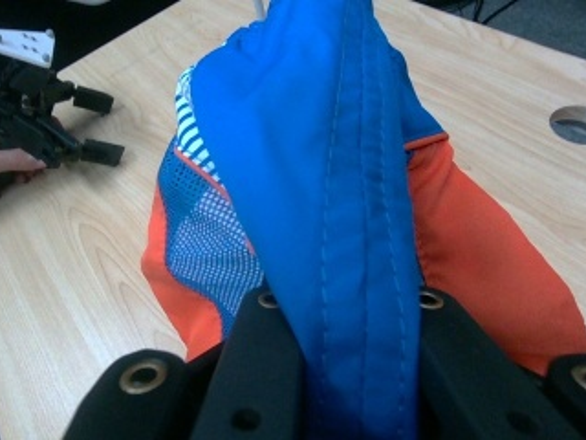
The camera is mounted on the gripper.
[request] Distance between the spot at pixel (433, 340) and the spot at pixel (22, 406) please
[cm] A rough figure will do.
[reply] 35
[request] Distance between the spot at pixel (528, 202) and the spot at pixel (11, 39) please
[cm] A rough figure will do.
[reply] 45
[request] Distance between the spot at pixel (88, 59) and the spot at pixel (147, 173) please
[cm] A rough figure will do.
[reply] 26
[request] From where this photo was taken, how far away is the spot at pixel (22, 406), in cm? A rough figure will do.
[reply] 30
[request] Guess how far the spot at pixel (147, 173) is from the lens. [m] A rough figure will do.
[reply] 0.41
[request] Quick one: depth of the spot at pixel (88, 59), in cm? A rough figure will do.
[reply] 55
